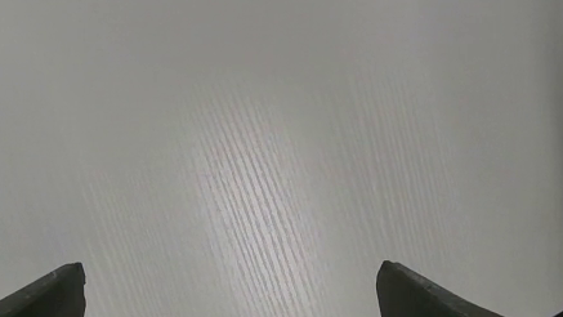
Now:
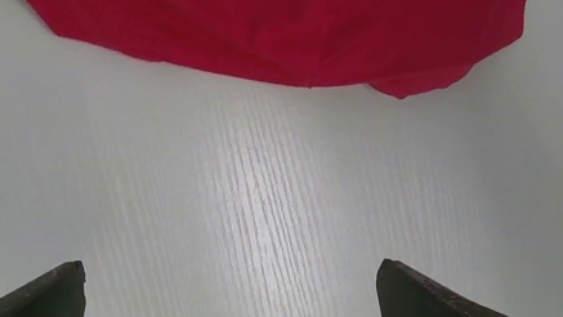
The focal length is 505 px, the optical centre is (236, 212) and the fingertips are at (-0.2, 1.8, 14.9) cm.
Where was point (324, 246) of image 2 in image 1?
[309, 240]
